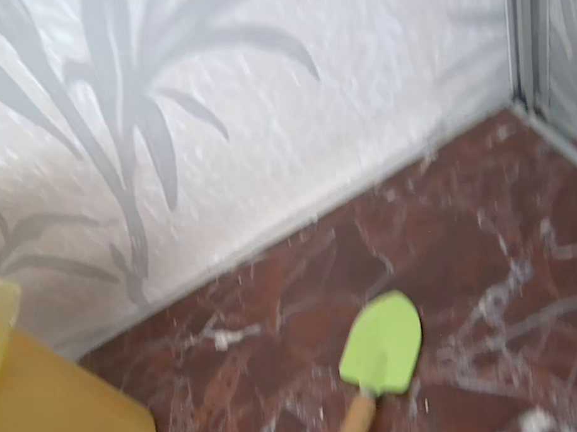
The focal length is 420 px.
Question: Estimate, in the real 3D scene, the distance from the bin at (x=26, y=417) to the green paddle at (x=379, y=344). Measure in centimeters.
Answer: 30.6

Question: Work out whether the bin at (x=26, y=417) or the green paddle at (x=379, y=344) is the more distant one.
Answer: green paddle

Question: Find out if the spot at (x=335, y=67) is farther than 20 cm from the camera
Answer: yes

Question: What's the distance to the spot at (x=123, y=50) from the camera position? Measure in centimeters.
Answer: 45.6

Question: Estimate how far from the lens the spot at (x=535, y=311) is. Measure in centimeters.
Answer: 36.2

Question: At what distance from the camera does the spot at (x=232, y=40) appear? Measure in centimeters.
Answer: 47.4

